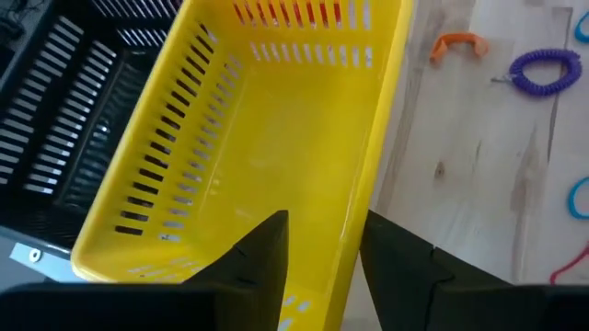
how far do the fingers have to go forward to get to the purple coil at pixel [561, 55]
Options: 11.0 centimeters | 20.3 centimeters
20.3 centimeters
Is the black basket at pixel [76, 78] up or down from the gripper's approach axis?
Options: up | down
up
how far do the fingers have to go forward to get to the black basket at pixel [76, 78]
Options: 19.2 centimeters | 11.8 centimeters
11.8 centimeters
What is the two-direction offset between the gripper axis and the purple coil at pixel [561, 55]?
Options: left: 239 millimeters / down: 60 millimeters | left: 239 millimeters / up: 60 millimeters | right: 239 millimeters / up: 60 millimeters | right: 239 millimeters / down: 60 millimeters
right: 239 millimeters / up: 60 millimeters
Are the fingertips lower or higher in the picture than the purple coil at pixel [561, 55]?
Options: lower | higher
lower
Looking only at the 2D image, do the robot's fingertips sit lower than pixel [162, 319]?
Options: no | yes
no
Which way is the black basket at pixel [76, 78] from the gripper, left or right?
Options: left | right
left
